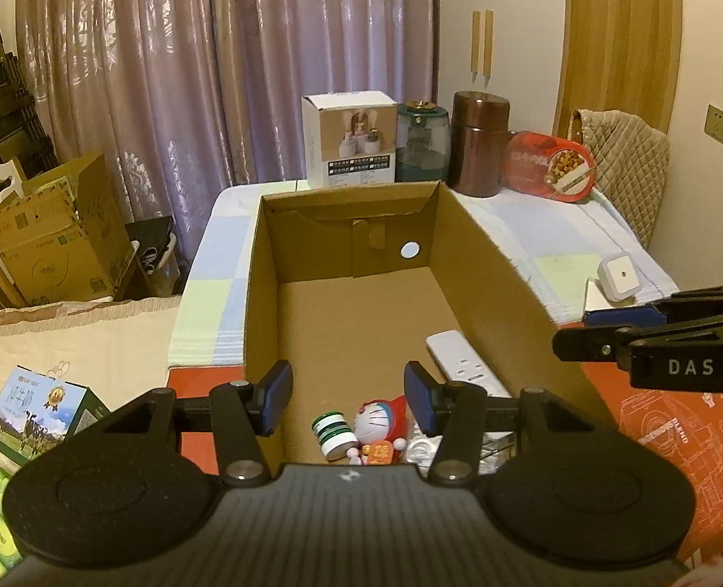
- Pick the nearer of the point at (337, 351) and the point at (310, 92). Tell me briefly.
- That would be the point at (337, 351).
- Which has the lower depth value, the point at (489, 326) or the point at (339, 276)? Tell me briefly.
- The point at (489, 326) is closer to the camera.
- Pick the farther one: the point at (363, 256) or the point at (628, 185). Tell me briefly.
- The more distant is the point at (628, 185).
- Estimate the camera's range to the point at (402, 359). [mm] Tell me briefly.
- Maybe 367 mm.
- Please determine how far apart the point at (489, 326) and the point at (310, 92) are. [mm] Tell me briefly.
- Close to 1305 mm.
